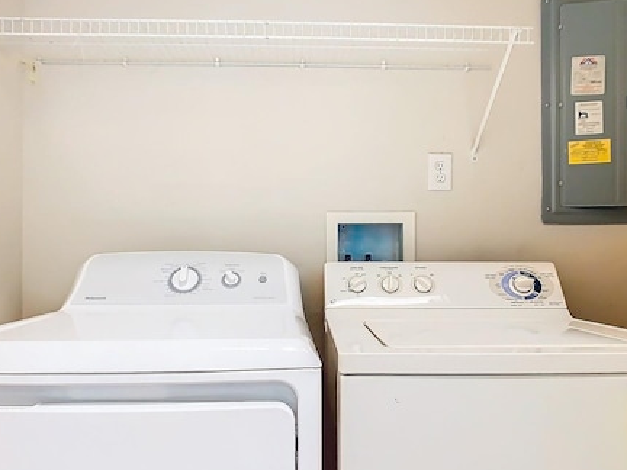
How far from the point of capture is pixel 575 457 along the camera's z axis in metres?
0.78

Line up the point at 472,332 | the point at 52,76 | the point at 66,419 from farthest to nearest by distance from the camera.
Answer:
the point at 52,76, the point at 472,332, the point at 66,419

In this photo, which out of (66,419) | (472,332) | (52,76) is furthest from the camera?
(52,76)

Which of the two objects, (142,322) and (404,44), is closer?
(142,322)

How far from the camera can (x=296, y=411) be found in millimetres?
759

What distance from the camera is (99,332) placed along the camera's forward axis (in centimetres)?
90

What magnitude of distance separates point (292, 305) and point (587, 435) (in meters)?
0.70

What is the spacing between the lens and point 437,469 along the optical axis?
0.77 m

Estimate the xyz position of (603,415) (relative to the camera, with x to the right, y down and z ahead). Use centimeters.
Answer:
(49, 31, 79)

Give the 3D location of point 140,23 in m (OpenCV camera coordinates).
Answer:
(-0.54, -0.66, 1.49)

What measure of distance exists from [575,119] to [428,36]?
1.75 feet

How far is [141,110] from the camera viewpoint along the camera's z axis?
1.51m

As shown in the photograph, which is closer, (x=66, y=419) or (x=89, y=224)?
(x=66, y=419)

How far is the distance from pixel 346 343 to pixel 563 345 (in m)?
0.41

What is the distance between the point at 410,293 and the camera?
4.22 ft

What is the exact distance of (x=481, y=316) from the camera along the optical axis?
1.25 meters

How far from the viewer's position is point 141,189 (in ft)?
4.95

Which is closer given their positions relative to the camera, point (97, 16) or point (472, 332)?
point (472, 332)

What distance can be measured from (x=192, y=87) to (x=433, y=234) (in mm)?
912

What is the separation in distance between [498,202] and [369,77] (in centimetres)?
59

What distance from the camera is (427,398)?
78 cm

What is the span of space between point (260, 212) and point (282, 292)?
1.19 feet

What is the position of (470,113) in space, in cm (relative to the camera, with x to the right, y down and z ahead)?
(51, -39, 156)
